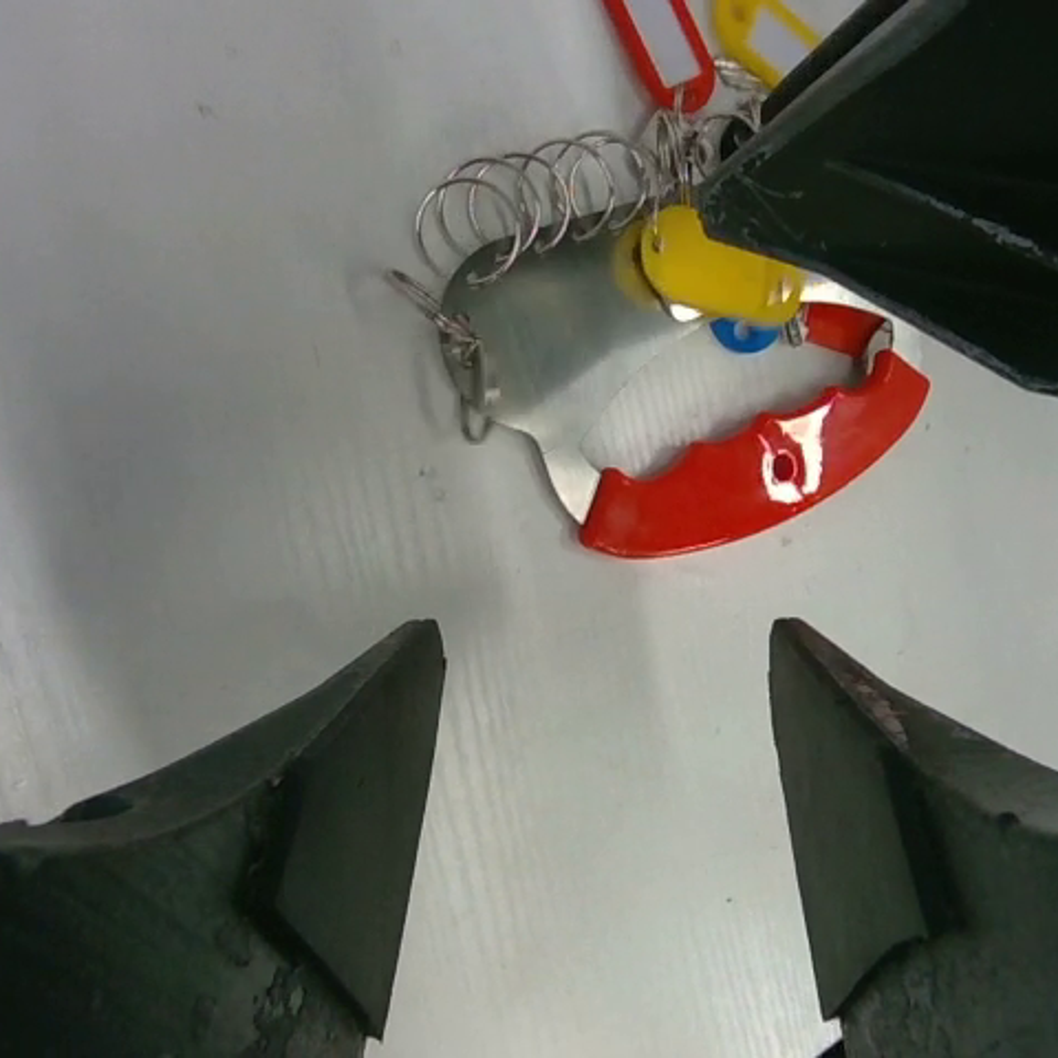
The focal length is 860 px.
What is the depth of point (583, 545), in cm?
20.6
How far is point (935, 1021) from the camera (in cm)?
7.6
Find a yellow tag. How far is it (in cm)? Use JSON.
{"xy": [713, 276], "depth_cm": 20.7}
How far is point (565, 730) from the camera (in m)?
0.205
